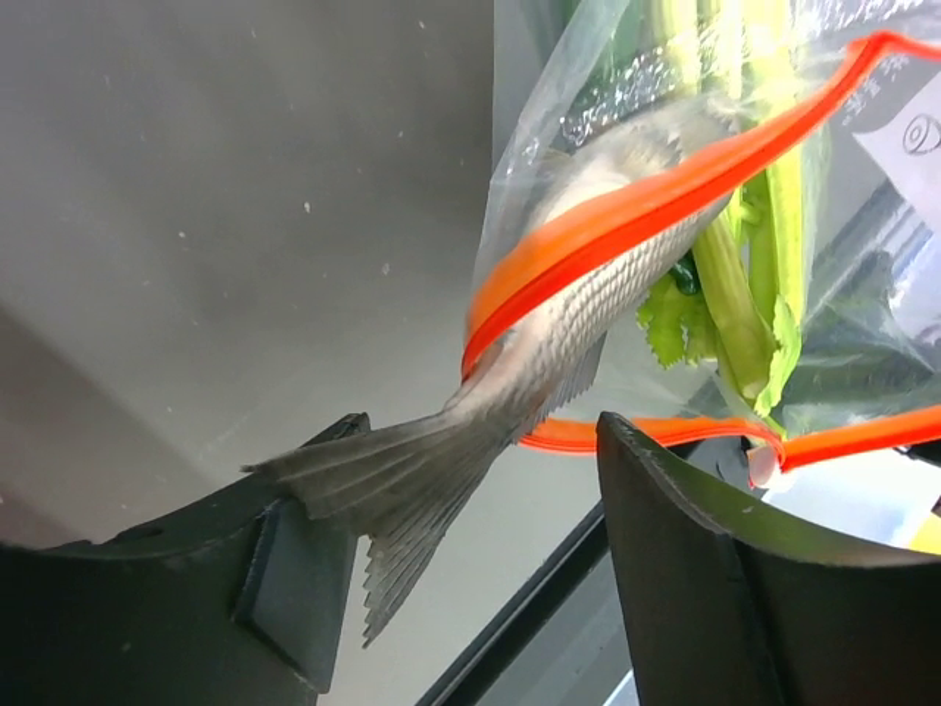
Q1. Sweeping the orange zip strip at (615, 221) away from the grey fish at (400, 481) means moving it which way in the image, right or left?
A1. Right

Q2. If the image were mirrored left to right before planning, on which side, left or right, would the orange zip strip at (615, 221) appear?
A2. Left

